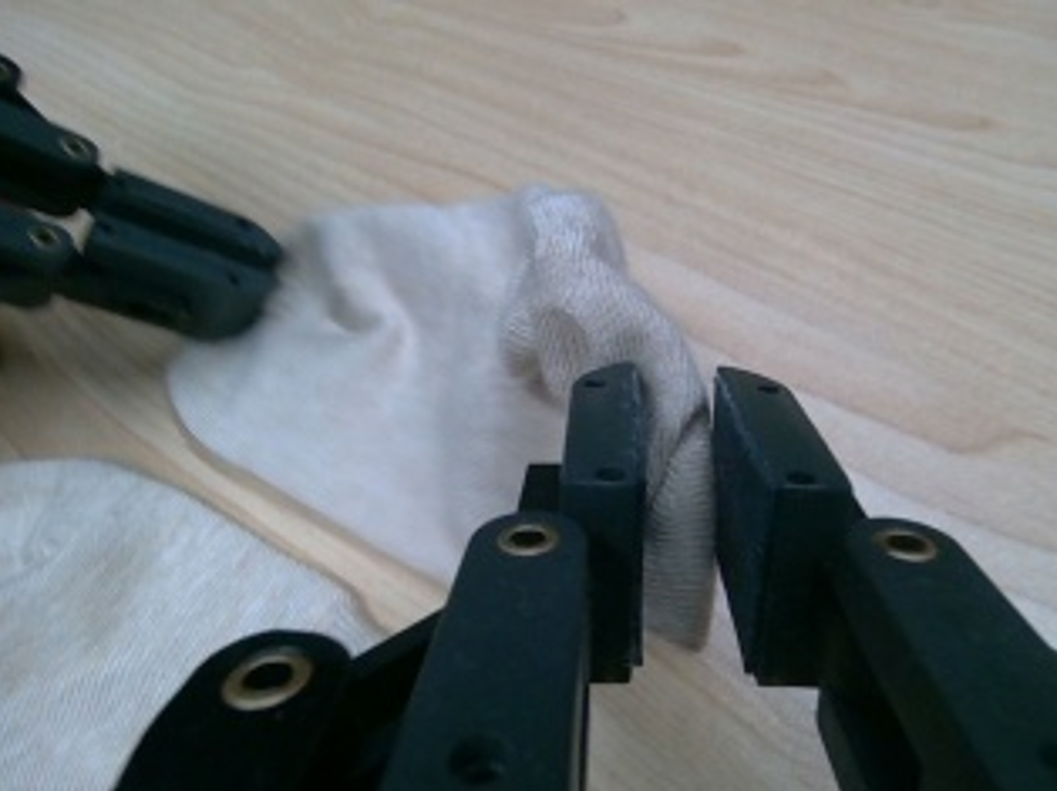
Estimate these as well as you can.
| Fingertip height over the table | 3.9 centimeters |
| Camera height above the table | 13.4 centimeters |
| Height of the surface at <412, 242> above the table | 1.5 centimeters |
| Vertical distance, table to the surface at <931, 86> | 0.0 centimeters |
